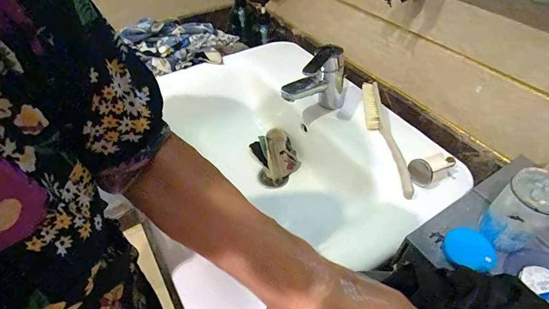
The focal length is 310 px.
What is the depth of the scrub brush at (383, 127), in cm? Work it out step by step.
Edges: (364, 82), (408, 199)
Actual size parallel to the image plane: about 19.8 cm
Size in pixels = sqrt((408 - 364)^2 + (199 - 82)^2) = 125 px
Depth = focal length * actual size / size in pixels = 310 * 19.8 / 125 = 49.1 cm
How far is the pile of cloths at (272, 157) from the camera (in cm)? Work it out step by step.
Edges: (260, 135), (284, 185)
Actual size parallel to the image plane: about 11.4 cm
Size in pixels = sqrt((284 - 260)^2 + (185 - 135)^2) = 55 px
Depth = focal length * actual size / size in pixels = 310 * 11.4 / 55 = 64.3 cm
